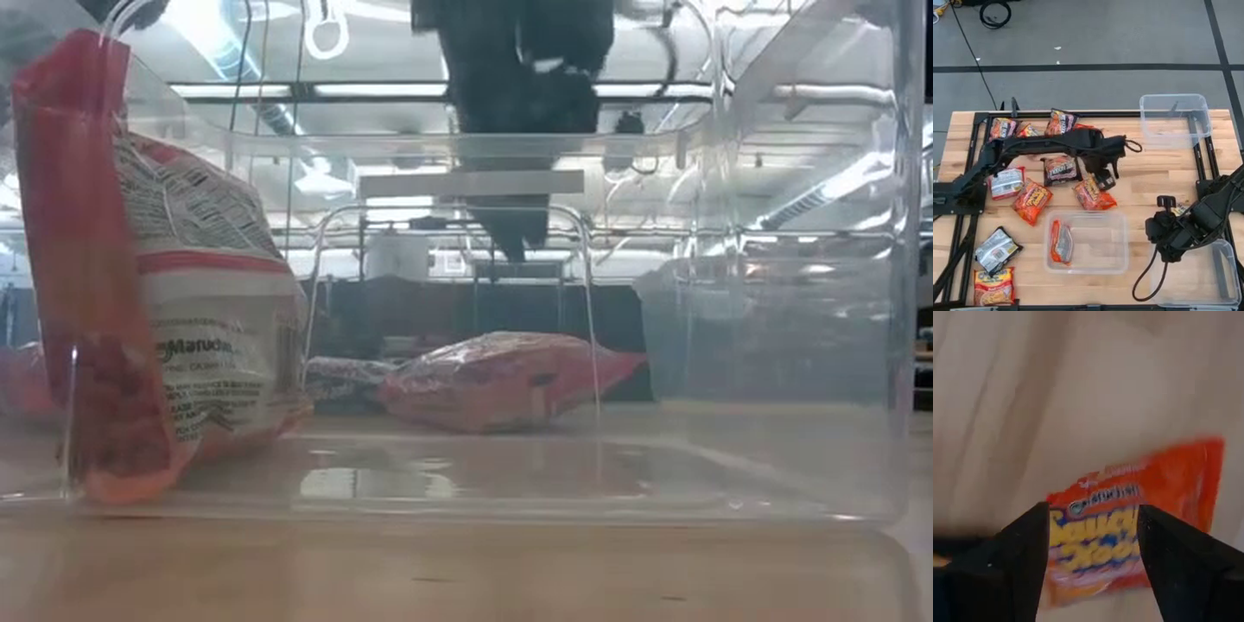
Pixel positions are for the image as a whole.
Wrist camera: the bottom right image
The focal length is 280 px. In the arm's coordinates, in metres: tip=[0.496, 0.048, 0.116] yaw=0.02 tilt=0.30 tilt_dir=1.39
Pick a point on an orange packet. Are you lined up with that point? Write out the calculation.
Orange packet: pixel (1112, 528)
Spot straight below the gripper: (1076, 485)
Offset right in the image ~ 0.021 m
Offset up in the image ~ -0.026 m
Image right, in the arm's axes = (cos(yaw), sin(yaw)) = (cos(0.02), sin(0.02)) = (1.000, 0.020)
Image up, in the arm's axes = (-sin(yaw), cos(yaw)) = (-0.020, 1.000)
Move = offset right * image right + offset up * image up = 0.021 * (1.000, 0.020) + (-0.026) * (-0.020, 1.000) = (0.022, -0.026) m
Target = tip + move = (0.496, 0.048) + (0.022, -0.026) = (0.518, 0.022) m
Distance to move = sqrt(0.022**2 + (-0.026)**2) = 0.034 m
Lined up (within 0.02 m)? 0.034 >= 0.02, so no
